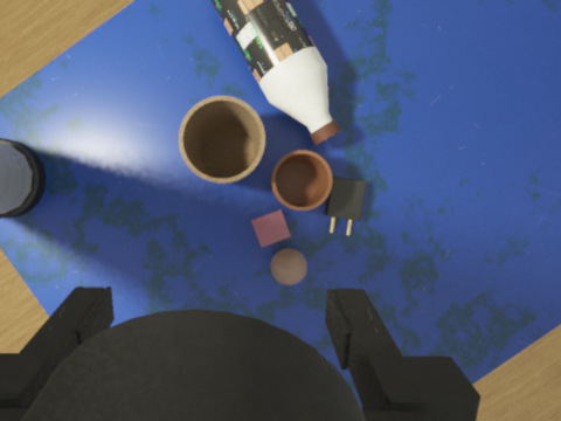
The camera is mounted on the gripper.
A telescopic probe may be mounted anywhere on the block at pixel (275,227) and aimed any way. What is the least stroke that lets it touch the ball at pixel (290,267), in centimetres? 1.0 cm
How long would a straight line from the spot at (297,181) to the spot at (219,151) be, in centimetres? 9.5 cm
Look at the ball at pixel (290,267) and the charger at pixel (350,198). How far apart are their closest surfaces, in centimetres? 4.1 cm
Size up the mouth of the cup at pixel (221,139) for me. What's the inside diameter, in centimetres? 7.2 cm
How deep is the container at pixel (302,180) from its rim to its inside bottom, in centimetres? 5.0 cm
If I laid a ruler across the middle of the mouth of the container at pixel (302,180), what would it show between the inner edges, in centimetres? 5.4 cm
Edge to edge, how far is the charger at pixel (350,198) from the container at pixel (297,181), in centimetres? 0.8 cm
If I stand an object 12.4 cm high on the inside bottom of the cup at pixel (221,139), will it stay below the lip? no
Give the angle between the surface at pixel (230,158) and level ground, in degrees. 0°
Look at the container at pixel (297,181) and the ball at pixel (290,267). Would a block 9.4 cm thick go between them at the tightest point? no
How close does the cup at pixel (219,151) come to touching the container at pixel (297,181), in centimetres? 1.7 cm
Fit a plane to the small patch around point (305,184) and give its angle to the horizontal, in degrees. 0°
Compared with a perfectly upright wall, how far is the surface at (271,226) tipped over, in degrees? 90°
